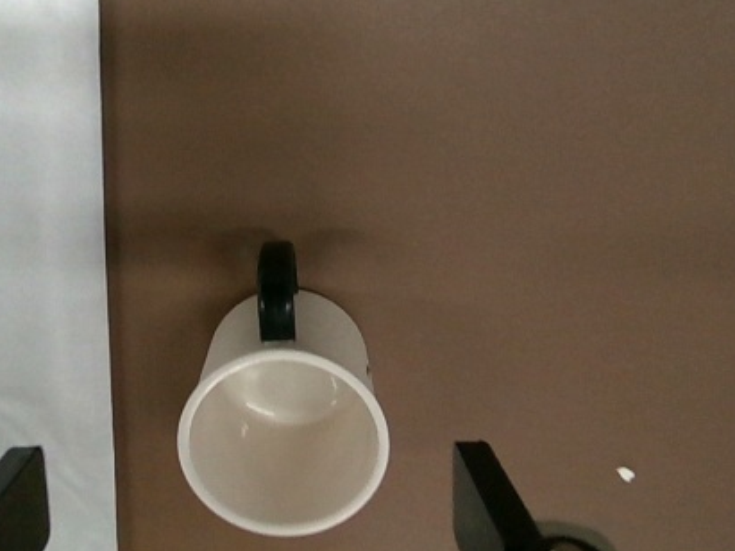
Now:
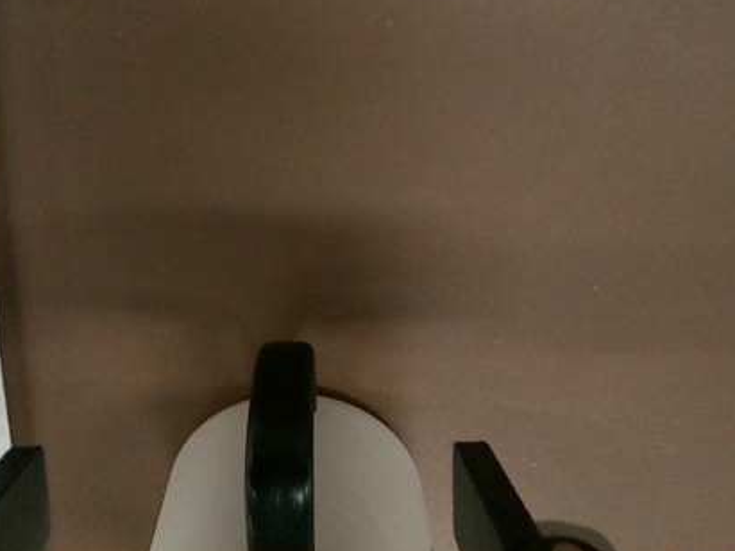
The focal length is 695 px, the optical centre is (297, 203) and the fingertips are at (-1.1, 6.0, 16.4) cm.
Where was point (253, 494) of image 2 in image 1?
[262, 307]
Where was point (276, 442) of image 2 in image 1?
[275, 277]
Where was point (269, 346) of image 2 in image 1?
[266, 243]
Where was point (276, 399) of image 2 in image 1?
[273, 264]
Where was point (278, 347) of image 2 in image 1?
[272, 244]
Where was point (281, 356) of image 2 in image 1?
[274, 247]
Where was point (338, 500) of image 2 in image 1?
[310, 326]
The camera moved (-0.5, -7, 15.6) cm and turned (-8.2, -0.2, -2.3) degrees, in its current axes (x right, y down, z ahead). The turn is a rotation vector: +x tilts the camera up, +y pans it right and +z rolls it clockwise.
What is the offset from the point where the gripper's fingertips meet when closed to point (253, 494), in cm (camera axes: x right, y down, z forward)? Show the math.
Match in image 1: (262, 307)
Lens distortion: small
Without the rotation = (262, 307) rotated by (8.2, 0.2, 2.3) degrees = (263, 205)
Disparity in y = 205 - 494 = -289 px
Pixels from centre = 205 - 203 = 2 px
Depth = (focal length * move down - pixels from centre * move ahead) / disparity = (695 * (-7) - 2 * 15.6) / (-289) = (-4865 - 31.2) / (-289) = -4896.2 / (-289) = 16.9 cm
Right of the camera = (x - centre x) * depth / focal length = (253 - 297) * 16.9 / 695 = -1.1 cm
Down from the camera = (y - centre y) * depth / focal length = (494 - 203) * 16.9 / 695 = 7.1 cm
Offset = (right, down, depth) - fingertips = (-1.1, 7.1, 16.9) - (-1.1, 6.0, 16.4) = (0.0, 1.1, 0.5) cm
Between the fingers? maybe
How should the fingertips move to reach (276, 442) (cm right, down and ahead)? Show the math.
Match in image 1: (275, 277)
Lens distortion: small
Without the rotation = (275, 277) rotated by (8.2, 0.2, 2.3) degrees = (277, 176)
Disparity in y = 176 - 442 = -266 px
Pixels from centre = 176 - 203 = -27 px
Depth = (focal length * move down - pixels from centre * move ahead) / disparity = (695 * (-7) - (-27) * 15.6) / (-266) = (-4865 - (-421.2)) / (-266) = -4443.8 / (-266) = 16.7 cm
Right of the camera = (x - centre x) * depth / focal length = (276 - 297) * 16.7 / 695 = -0.5 cm
Down from the camera = (y - centre y) * depth / focal length = (442 - 203) * 16.7 / 695 = 5.7 cm
Offset = (right, down, depth) - fingertips = (-0.5, 5.7, 16.7) - (-1.1, 6.0, 16.4) = (0.6, -0.3, 0.3) cm
Between the fingers? yes
